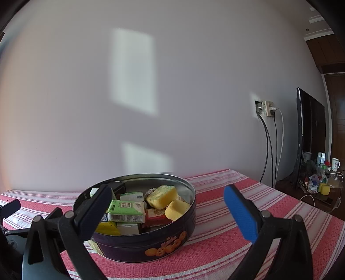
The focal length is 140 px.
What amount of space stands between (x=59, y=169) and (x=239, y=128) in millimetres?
766

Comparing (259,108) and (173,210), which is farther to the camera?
(259,108)

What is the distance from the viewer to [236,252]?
137 mm

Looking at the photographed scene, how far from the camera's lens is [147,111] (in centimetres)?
44.2

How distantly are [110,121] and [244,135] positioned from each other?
0.551m

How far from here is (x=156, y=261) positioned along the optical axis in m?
0.142

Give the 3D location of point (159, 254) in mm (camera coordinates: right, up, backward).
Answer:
(-18, -172, -147)

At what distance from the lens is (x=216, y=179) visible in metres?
0.444

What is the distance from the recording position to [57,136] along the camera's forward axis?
364 mm

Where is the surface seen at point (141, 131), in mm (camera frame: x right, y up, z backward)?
(-104, 30, -443)

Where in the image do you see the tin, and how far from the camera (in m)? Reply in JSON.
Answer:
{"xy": [149, 245], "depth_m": 0.140}

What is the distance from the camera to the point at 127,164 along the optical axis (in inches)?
17.38

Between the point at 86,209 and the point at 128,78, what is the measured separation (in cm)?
44.5

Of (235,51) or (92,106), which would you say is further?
(235,51)

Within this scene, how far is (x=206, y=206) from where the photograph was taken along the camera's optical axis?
0.293 meters

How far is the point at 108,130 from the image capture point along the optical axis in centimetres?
41.6

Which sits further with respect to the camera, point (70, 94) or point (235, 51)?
point (235, 51)

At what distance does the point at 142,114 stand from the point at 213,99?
27.7 cm
